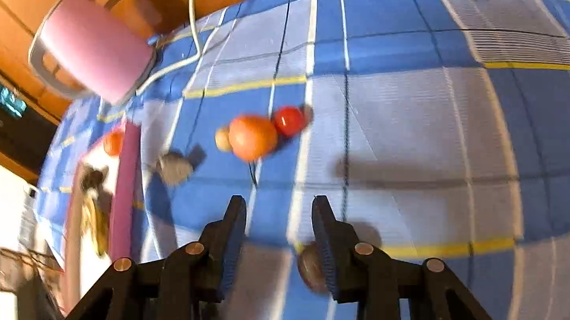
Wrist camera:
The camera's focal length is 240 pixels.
Suppose the red fruit at [288, 119] leans over sideways onto the pink kettle. Which side of the red fruit at [288, 119] should be propped, left or right, camera's view? Format: JSON
Answer: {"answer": "left"}
If I exchange the positions of the red fruit at [288, 119] and the pink kettle, which way does the pink kettle travel in this photo, left or right? Format: JSON
Answer: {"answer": "right"}
Stretching a string straight from the camera to each, which of the pink kettle or the red fruit at [288, 119] needs more string? Format: JSON
Answer: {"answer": "the pink kettle"}
Comparing closeness to the camera, which of these claims is a mistake: the red fruit at [288, 119] is nearer or the pink kettle is nearer? Format: JSON
Answer: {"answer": "the pink kettle is nearer"}
